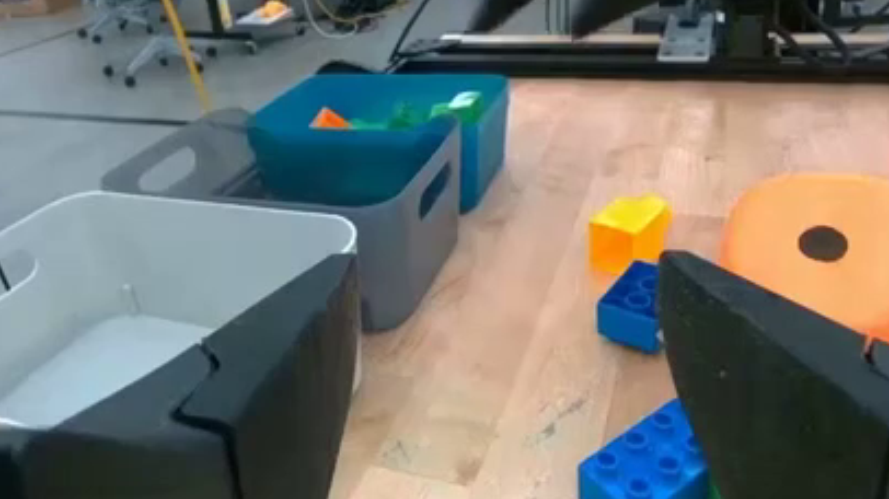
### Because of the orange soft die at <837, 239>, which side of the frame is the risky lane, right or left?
right

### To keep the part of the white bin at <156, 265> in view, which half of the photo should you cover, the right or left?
right

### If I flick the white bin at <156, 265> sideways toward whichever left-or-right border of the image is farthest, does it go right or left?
right

